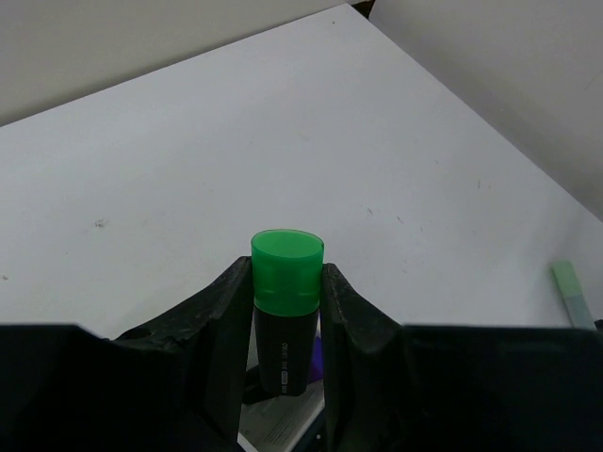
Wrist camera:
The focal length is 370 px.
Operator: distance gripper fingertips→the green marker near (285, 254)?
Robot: 2.3 centimetres away.
